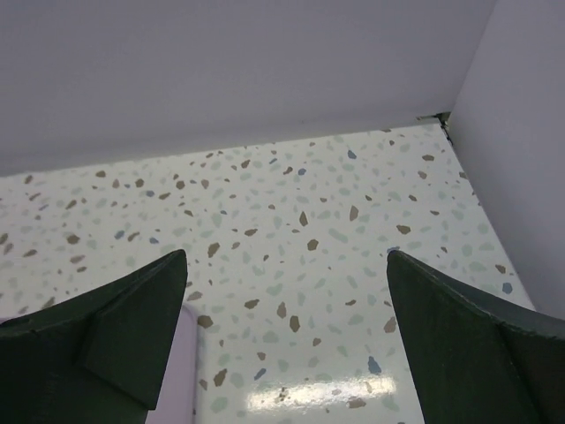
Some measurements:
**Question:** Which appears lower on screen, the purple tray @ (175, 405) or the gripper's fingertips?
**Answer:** the purple tray @ (175, 405)

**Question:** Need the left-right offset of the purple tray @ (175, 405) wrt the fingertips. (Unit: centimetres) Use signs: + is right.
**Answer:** -12.5

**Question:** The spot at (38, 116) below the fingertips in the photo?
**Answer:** no

